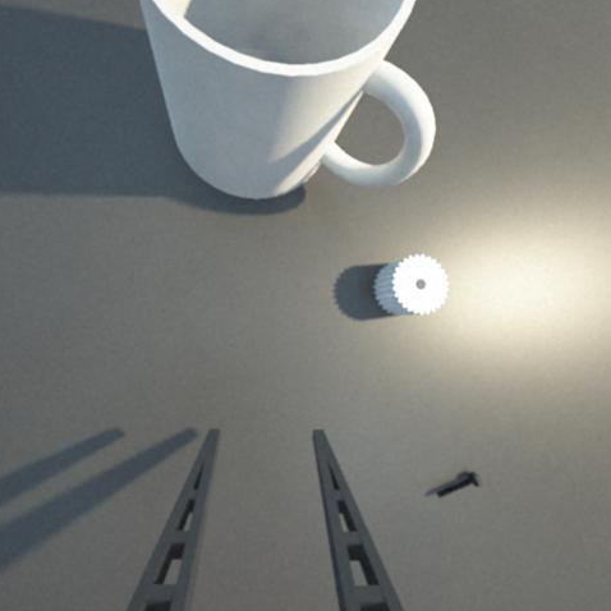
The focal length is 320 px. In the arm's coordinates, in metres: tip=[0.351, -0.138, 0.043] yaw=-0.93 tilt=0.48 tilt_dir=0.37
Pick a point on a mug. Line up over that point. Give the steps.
Mug: pixel (280, 21)
Going straight down, the gripper lands at: (256, 409)
Gap right in the picture ≈ 0.009 m
Gap up in the picture ≈ 0.196 m
Picture right, in the arm's axes = (cos(yaw), sin(yaw)) = (cos(-0.93), sin(-0.93)) = (0.598, -0.802)
Picture up, in the arm's axes = (-sin(yaw), cos(yaw)) = (0.802, 0.598)
Move = gap right · picture right + gap up · picture up = 0.009 · (0.598, -0.802) + 0.196 · (0.802, 0.598) = (0.163, 0.110) m
Target = tip + move = (0.351, -0.138) + (0.163, 0.110) = (0.514, -0.028) m
Length of the move = √(0.163² + 0.110²) = 0.197 m
Already lined up (within 0.02 m)? 0.197 ≥ 0.02, so no
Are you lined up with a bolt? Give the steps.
Bolt: pixel (471, 479)
Going straight down, the gripper lands at: (256, 409)
Gap right in the picture ≈ 0.117 m
Gap up in the picture ≈ -0.041 m
Picture right, in the arm's axes = (cos(yaw), sin(yaw)) = (cos(-0.93), sin(-0.93)) = (0.598, -0.802)
Picture up, in the arm's axes = (-sin(yaw), cos(yaw)) = (0.802, 0.598)
Move = gap right · picture right + gap up · picture up = 0.117 · (0.598, -0.802) + (-0.041) · (0.802, 0.598) = (0.037, -0.118) m
Target = tip + move = (0.351, -0.138) + (0.037, -0.118) = (0.388, -0.256) m
Length of the move = √(0.037² + (-0.118)²) = 0.124 m
Lined up (within 0.02 m)? 0.124 ≥ 0.02, so no
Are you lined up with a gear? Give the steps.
Gear: pixel (403, 290)
Going straight down, the gripper lands at: (256, 409)
Gap right in the picture ≈ 0.071 m
Gap up in the picture ≈ 0.060 m
Picture right, in the arm's axes = (cos(yaw), sin(yaw)) = (cos(-0.93), sin(-0.93)) = (0.598, -0.802)
Picture up, in the arm's axes = (-sin(yaw), cos(yaw)) = (0.802, 0.598)
Move = gap right · picture right + gap up · picture up = 0.071 · (0.598, -0.802) + 0.060 · (0.802, 0.598) = (0.091, -0.021) m
Target = tip + move = (0.351, -0.138) + (0.091, -0.021) = (0.442, -0.159) m
Length of the move = √(0.091² + (-0.021)²) = 0.093 m
Lined up (within 0.02 m)? 0.093 ≥ 0.02, so no
